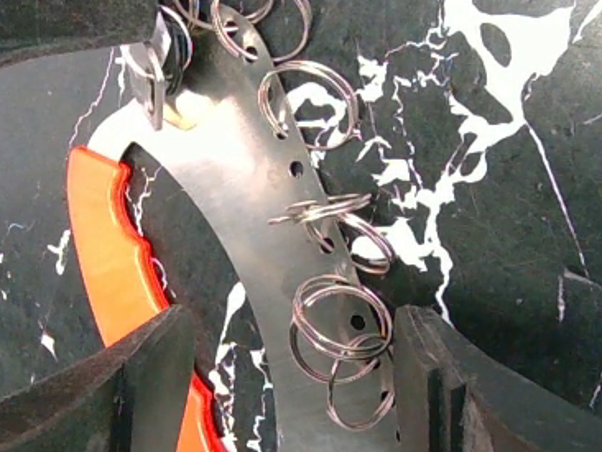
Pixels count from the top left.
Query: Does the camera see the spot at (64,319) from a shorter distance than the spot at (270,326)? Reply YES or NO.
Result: NO
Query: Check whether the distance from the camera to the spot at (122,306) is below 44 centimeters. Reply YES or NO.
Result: YES
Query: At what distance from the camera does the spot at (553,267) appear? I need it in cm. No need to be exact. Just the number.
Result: 13
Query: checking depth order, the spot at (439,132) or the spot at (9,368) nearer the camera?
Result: spot at (439,132)
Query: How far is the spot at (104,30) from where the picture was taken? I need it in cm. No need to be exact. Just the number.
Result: 14
